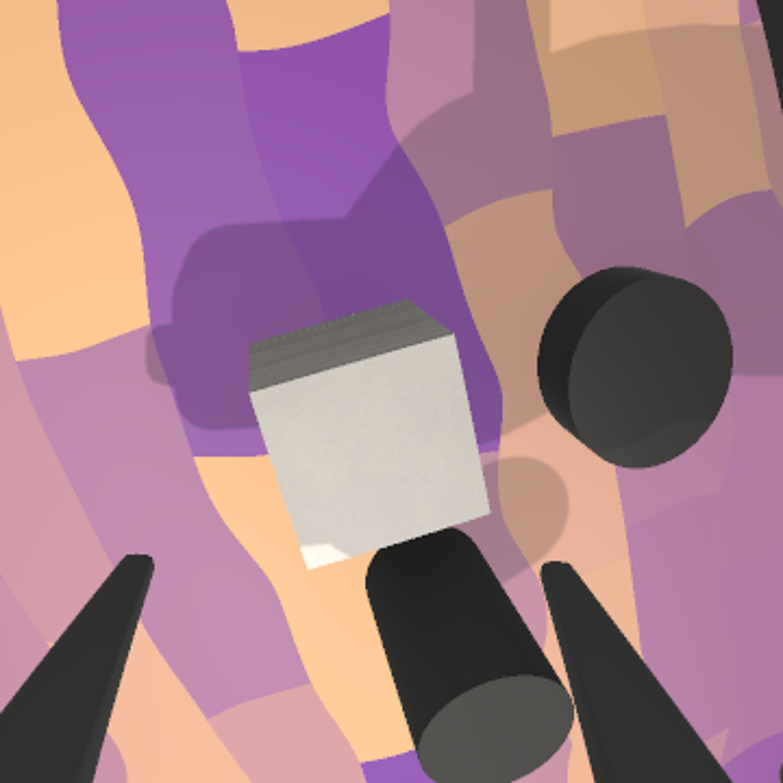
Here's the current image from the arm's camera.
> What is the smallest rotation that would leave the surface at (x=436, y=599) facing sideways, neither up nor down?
0°.
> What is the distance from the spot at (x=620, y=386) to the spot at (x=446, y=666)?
8 centimetres.
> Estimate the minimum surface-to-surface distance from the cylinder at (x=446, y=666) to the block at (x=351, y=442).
2 centimetres.
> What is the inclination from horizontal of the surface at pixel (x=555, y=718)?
0°.
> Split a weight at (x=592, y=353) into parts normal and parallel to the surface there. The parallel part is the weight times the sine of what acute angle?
0°.
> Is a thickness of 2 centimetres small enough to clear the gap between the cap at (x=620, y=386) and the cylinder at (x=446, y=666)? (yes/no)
Yes.
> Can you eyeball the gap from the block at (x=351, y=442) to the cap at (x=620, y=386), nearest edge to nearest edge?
3 centimetres.
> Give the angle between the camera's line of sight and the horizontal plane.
69°.
